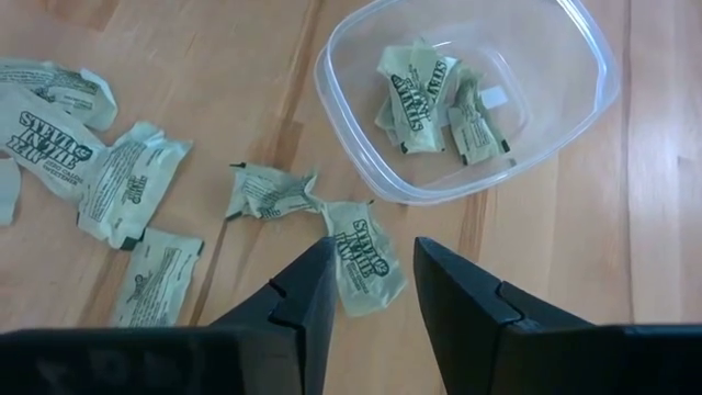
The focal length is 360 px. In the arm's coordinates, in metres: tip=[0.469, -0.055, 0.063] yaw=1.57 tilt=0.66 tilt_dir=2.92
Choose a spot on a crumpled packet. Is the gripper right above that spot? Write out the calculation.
Crumpled packet: at (363, 263)
Where the gripper would land: (349, 272)
Error right in the picture ≈ 0.007 m
Error up in the picture ≈ 0.004 m
Picture right, in the arm's axes = (cos(yaw), sin(yaw)) = (cos(1.57), sin(1.57)) = (0.001, 1.000)
Picture up, in the arm's axes = (-sin(yaw), cos(yaw)) = (-1.000, 0.001)
Move = error right × picture right + error up × picture up = 0.007 × (0.001, 1.000) + 0.004 × (-1.000, 0.001) = (-0.004, 0.007) m
Goal = tip + move = (0.469, -0.055) + (-0.004, 0.007) = (0.465, -0.048) m
Length of the move = √((-0.004)² + 0.007²) = 0.008 m
Lined up (within 0.02 m)? 0.008 < 0.02, so yes
